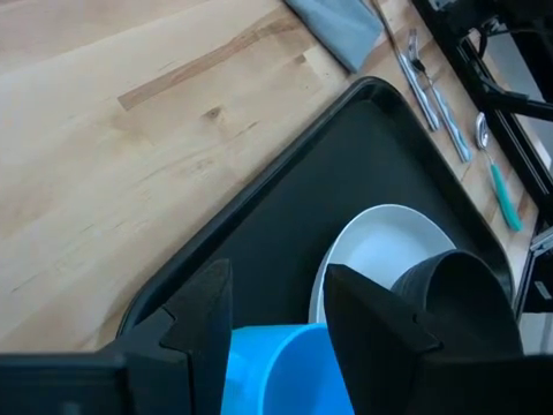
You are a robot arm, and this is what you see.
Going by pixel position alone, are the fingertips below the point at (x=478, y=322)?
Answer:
No.
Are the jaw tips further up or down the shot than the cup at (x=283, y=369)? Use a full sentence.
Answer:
In the shot, the jaw tips appear further up.
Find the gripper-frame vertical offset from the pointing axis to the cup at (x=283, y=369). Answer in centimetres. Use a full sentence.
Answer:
The gripper's vertical error to the cup at (x=283, y=369), expressed in its own frame, is 15.7 cm down.
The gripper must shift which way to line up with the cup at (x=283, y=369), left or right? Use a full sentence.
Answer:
The side of the gripper that the cup at (x=283, y=369) is on is the right.
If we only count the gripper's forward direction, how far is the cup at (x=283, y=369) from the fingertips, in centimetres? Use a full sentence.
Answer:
The fingertips would draw even with the cup at (x=283, y=369) after a forward move of 13.2 cm.
